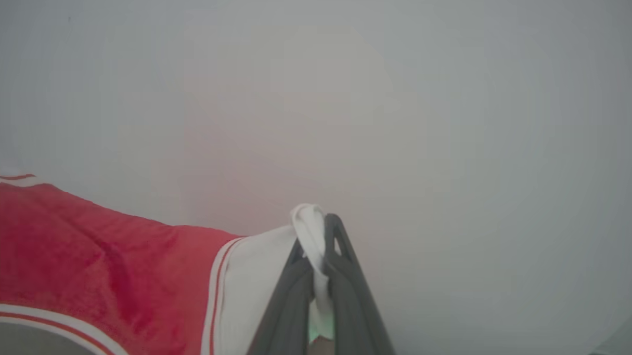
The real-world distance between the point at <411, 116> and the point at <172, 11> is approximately 11.2 inches.
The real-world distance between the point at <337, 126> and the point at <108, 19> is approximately 12.0 inches.
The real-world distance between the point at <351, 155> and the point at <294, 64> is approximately 4.6 inches.
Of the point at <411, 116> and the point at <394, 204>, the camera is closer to the point at <411, 116>.
